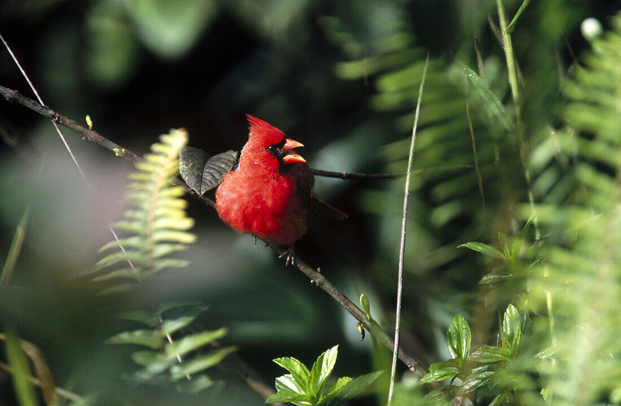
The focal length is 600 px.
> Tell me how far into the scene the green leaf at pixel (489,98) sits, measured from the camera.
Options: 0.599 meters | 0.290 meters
0.599 meters
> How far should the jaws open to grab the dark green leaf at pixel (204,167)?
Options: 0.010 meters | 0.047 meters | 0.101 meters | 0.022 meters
0.047 meters
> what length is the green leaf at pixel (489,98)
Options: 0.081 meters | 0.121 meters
0.081 meters
